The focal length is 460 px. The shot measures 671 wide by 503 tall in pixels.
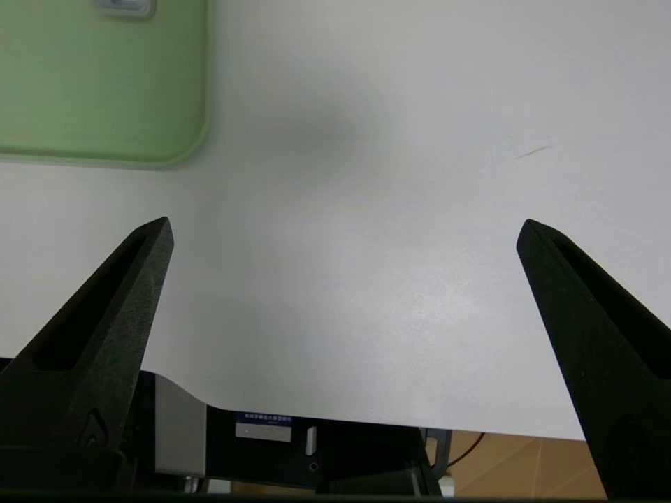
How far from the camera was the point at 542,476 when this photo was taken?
1.151 metres

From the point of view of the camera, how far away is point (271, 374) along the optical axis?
0.309 meters

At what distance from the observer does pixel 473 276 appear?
0.297m

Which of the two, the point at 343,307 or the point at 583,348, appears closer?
the point at 583,348

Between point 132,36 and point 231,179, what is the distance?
10.6 centimetres

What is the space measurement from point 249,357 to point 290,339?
0.032 metres

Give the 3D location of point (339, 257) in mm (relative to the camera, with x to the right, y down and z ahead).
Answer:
(2, 4, 295)

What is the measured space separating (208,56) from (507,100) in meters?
0.183

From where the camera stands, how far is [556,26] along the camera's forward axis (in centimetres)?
27.3

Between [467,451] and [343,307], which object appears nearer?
[343,307]

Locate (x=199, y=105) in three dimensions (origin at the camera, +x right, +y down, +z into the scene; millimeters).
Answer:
(-85, -91, 279)

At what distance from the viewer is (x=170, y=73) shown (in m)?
0.275

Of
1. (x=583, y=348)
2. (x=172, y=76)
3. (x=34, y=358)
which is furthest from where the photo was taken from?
(x=172, y=76)

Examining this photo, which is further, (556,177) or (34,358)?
(556,177)

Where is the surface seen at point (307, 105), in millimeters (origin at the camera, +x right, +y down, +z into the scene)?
(-18, -90, 280)

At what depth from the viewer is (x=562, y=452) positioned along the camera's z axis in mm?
1141

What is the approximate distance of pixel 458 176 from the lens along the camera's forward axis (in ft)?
0.941

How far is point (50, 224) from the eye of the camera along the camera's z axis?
291mm

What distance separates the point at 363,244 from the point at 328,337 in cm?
6.7

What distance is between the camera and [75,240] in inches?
11.54

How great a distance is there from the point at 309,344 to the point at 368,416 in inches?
2.57

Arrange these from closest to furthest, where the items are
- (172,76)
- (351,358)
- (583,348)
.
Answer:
(583,348) → (172,76) → (351,358)

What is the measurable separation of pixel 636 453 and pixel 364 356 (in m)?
0.235
